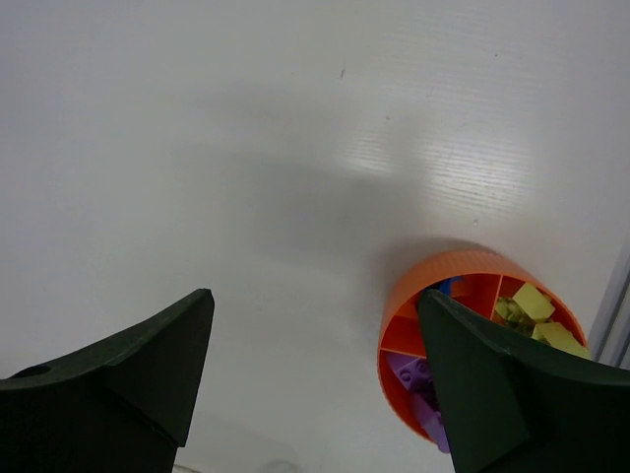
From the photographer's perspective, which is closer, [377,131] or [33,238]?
[377,131]

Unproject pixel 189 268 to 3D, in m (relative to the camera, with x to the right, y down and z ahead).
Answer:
(-0.143, 0.029, 0.416)

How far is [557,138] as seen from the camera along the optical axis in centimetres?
32.5

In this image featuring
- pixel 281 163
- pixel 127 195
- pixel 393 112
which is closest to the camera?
pixel 393 112

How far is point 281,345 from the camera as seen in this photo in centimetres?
41.5

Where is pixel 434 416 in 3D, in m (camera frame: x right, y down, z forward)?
(0.081, 0.125, 0.276)

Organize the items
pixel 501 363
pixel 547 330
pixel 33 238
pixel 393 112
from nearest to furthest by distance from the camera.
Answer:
pixel 501 363 → pixel 547 330 → pixel 393 112 → pixel 33 238

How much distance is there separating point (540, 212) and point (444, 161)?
0.315 feet

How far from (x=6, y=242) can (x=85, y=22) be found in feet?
0.886

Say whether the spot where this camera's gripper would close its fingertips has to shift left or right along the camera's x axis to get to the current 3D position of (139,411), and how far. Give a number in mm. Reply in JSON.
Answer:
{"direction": "left", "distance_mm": 39}

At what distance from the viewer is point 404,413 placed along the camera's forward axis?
30.6 cm

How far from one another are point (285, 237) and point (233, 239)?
5.6cm

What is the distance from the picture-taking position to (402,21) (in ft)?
1.077

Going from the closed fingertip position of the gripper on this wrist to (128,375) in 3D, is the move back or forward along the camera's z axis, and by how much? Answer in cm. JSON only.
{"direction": "back", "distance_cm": 6.6}

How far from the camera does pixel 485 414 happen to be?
92 millimetres

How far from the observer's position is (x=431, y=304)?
0.133 meters

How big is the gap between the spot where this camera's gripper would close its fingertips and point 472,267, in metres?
0.167

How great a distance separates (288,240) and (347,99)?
14.5 cm

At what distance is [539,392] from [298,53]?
13.70 inches

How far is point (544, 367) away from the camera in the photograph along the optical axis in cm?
7.4

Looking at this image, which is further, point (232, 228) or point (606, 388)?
point (232, 228)

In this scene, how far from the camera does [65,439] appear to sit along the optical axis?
63 millimetres

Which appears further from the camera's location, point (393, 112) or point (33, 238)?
point (33, 238)

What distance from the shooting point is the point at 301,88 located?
0.355 m

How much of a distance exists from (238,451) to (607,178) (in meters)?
0.474

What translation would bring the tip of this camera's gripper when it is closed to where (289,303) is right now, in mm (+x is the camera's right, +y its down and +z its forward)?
(-31, 42, 253)

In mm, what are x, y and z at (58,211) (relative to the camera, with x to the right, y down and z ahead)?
(-297, -34, 431)
